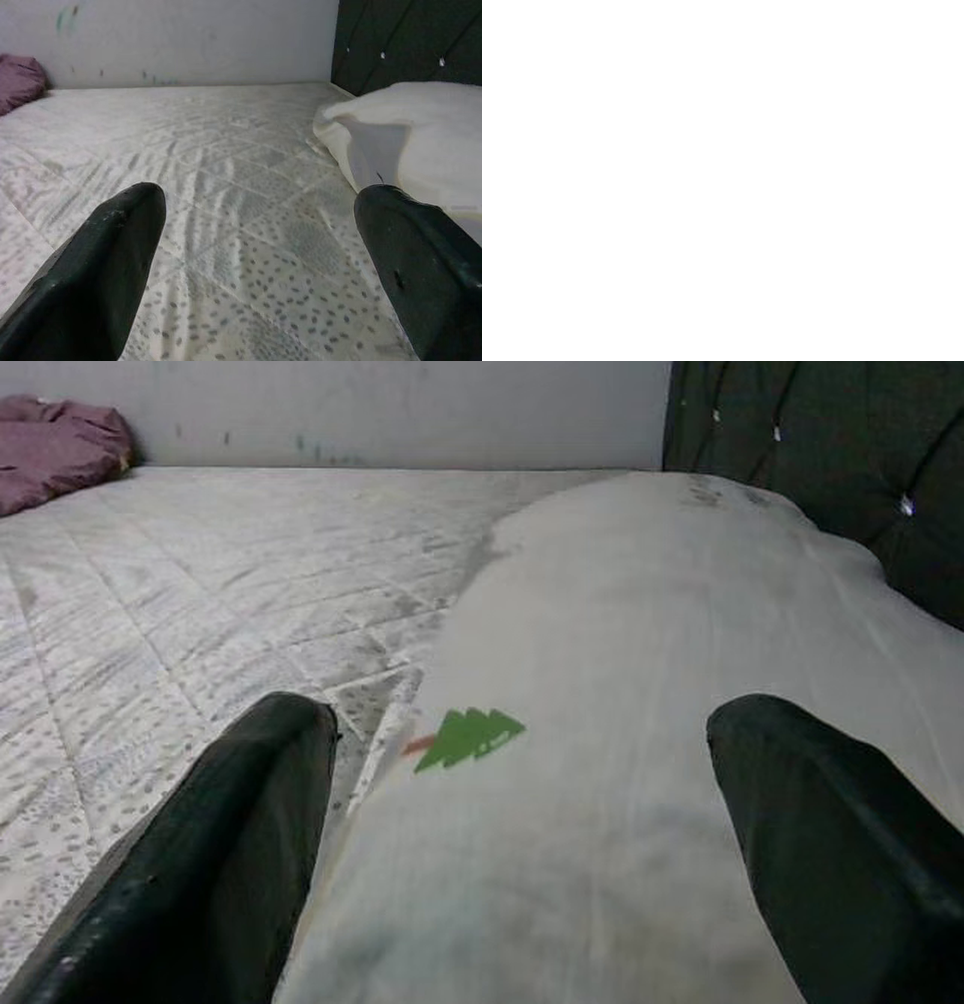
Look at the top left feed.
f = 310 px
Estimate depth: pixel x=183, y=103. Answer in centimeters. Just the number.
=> 109.3
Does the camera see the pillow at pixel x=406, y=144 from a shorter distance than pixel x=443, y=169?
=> No
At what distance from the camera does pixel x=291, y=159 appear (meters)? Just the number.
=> 0.672
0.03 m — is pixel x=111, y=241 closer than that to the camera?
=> No
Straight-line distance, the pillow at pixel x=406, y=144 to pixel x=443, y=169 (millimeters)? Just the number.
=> 72
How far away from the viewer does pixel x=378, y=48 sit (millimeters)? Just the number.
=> 973
